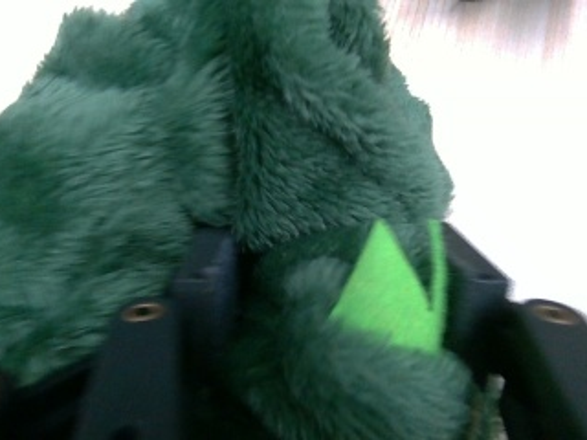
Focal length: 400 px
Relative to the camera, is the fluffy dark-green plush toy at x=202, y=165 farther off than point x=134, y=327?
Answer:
Yes.
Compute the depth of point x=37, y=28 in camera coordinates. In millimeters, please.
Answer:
Looks like 157mm.
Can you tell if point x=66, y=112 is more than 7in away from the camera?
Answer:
No.
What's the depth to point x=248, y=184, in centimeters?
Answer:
Around 8.4cm.
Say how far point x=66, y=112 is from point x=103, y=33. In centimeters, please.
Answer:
About 2.0cm, straight-line.
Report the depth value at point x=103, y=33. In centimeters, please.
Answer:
The camera is 8.8cm from point x=103, y=33.
